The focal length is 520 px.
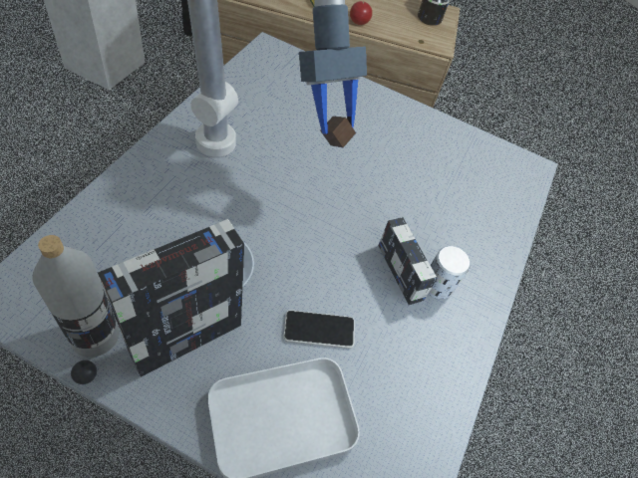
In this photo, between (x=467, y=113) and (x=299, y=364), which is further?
(x=467, y=113)

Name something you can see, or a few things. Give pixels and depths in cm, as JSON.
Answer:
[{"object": "can", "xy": [449, 271], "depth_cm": 107.4}, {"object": "box", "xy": [407, 261], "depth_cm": 110.1}, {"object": "tray", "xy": [281, 418], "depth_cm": 96.1}]

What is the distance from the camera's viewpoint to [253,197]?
4.118 feet

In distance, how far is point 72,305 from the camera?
2.697 feet

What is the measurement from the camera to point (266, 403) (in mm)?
973

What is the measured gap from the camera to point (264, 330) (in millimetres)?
1061

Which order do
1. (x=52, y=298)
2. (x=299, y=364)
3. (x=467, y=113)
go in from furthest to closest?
(x=467, y=113) → (x=299, y=364) → (x=52, y=298)

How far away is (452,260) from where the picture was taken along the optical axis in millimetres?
1090

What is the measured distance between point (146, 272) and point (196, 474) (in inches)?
37.85

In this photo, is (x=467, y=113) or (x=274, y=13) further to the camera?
(x=467, y=113)

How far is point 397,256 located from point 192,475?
898mm

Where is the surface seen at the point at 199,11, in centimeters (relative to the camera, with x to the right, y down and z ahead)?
(-23.3, -44.6, 102.5)

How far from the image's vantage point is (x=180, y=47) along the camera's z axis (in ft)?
8.493

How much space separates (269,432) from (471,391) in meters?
0.410

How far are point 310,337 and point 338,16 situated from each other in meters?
0.627

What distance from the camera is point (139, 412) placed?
0.936 m

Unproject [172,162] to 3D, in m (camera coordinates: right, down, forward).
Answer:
(-0.357, -0.186, 1.283)

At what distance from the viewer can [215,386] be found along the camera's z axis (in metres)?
0.968
